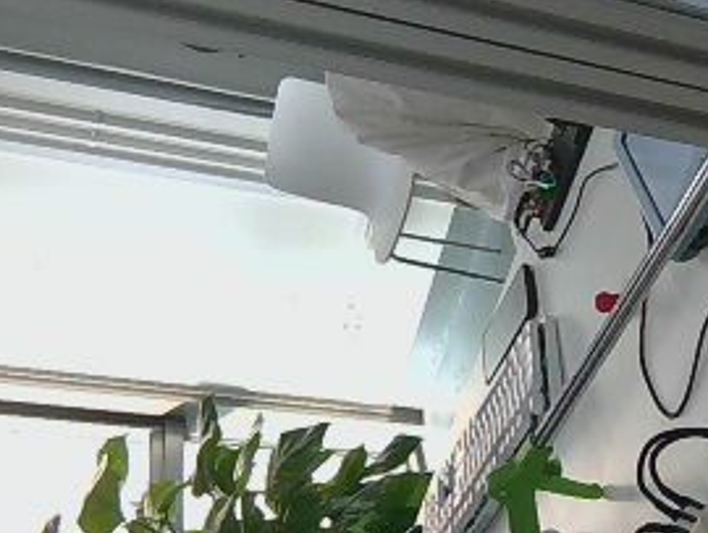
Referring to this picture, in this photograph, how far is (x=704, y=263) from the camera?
100.6 centimetres

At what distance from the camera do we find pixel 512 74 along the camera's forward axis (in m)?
0.567

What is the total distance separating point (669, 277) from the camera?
3.501ft

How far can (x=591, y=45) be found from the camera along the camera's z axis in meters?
0.564

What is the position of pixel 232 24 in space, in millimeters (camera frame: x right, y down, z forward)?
(-50, -102, 543)

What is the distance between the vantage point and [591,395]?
3.952 ft

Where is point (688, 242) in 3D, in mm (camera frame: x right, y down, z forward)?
(272, -21, 977)

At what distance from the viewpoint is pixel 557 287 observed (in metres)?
1.330

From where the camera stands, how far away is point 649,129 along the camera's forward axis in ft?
1.939

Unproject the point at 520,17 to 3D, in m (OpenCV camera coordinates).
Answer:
(0.075, -0.112, 0.554)

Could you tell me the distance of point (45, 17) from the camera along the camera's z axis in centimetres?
53.8

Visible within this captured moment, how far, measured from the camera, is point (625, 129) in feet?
1.933

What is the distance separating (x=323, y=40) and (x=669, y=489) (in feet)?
1.643
